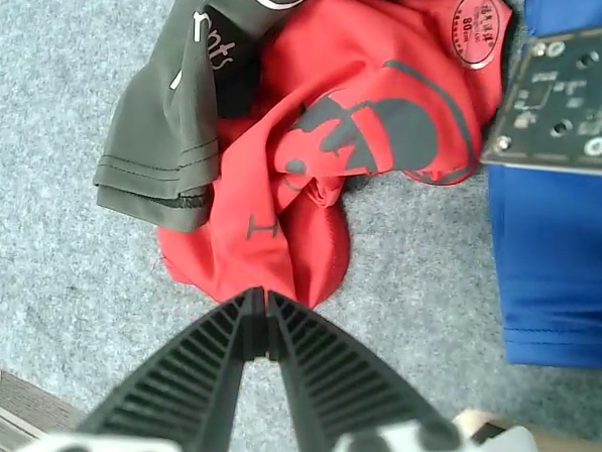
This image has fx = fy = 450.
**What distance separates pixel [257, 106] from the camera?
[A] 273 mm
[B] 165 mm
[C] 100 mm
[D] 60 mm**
A

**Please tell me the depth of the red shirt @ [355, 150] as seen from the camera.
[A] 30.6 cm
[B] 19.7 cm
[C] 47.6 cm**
B

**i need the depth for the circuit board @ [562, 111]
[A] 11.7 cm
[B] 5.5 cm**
A

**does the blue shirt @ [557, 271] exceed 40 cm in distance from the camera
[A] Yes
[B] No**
B

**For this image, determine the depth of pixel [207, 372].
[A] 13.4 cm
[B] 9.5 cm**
B

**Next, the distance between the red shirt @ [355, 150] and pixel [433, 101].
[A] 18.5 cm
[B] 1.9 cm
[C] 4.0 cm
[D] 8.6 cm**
C

